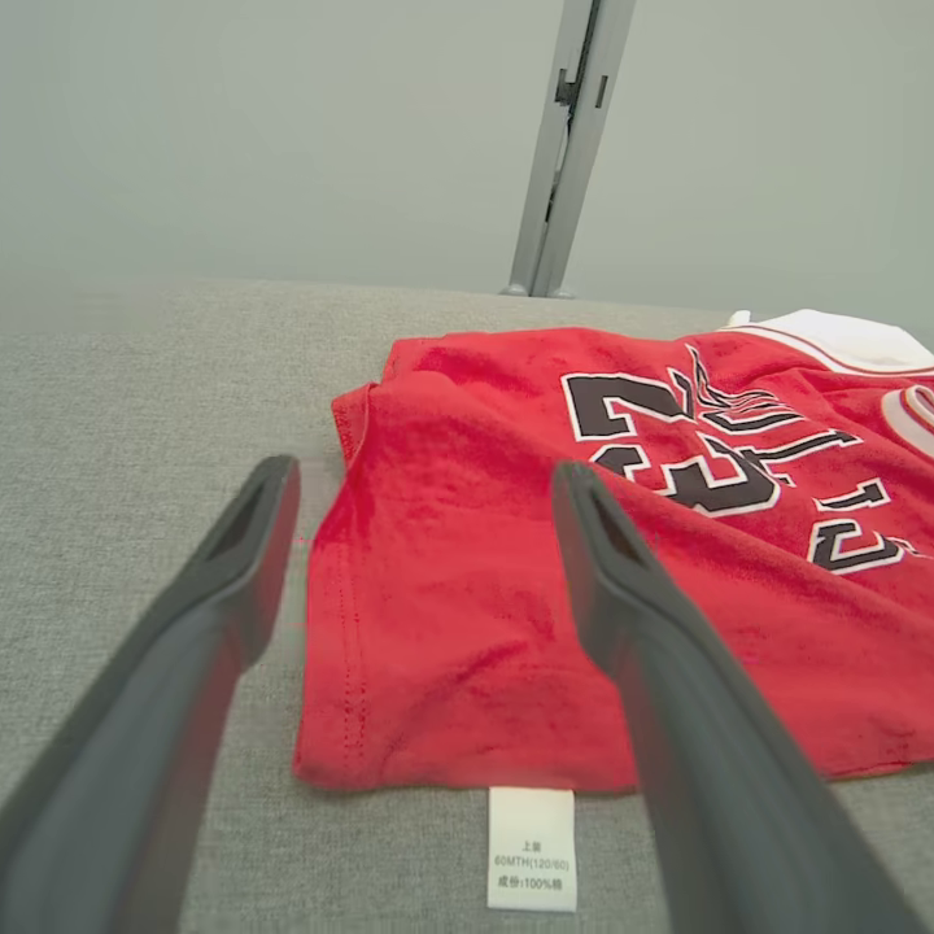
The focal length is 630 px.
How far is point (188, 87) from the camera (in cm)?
69.2
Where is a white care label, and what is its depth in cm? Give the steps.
Position in the image: (529, 864)
Edge pixels: (489, 849), (574, 849)
Span in the image = 574 − 489 = 85 px
Physical span ≈ 2.5 cm
Depth = focal length × physical span / span in the image = 630 × 2.5 / 85 = 18.5 cm
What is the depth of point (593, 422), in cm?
30.1
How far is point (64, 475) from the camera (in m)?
0.27
